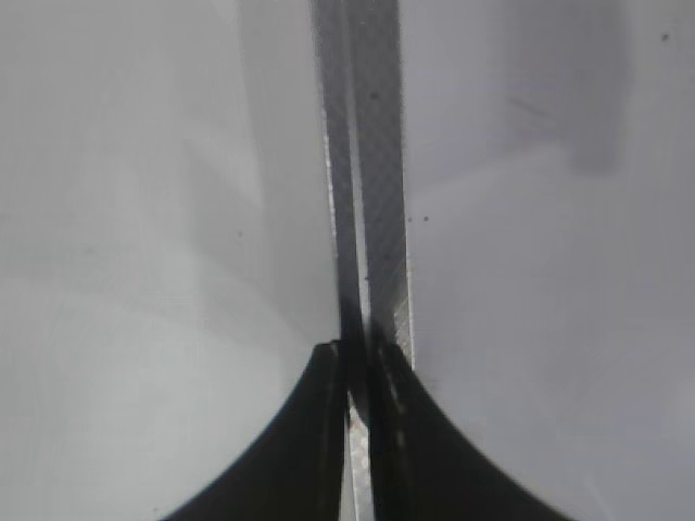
depth of pixel (226, 496)
Looks like 0.065 metres.
Depth comparison between pixel (178, 398) and pixel (213, 93): which is farther?
Pixel (178, 398), by depth.
Is pixel (127, 220) nearer to the camera than pixel (321, 470), or the other way round?
That's pixel (321, 470).
Measure the straight-line distance from pixel (121, 313) to pixel (127, 220).
Roughly 0.029 metres in a straight line.
the depth at pixel (153, 89)?
The camera is 0.146 metres from pixel (153, 89).
